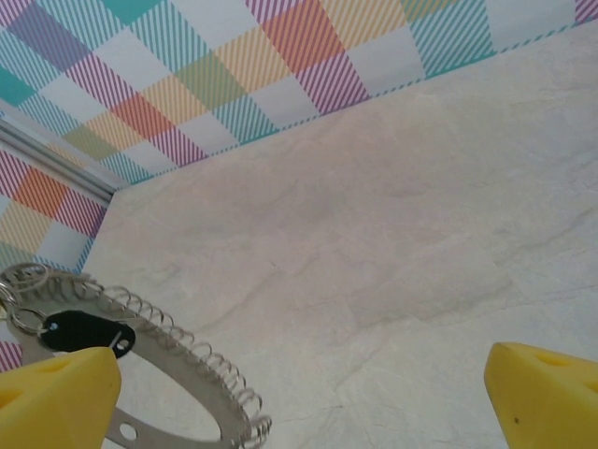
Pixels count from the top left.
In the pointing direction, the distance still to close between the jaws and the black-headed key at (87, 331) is 3.0 in.
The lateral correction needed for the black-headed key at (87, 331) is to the left.
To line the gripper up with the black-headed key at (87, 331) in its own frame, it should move 4.3 in left and 2.3 in down.
